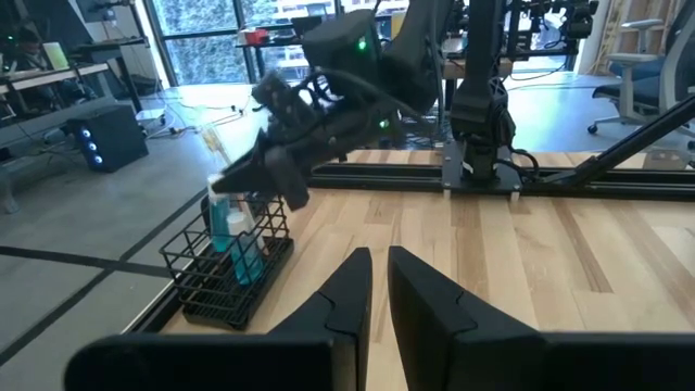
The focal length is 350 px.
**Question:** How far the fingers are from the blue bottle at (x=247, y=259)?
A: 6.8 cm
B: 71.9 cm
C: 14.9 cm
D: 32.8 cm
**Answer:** D

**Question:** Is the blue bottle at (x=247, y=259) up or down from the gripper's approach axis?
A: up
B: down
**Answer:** B

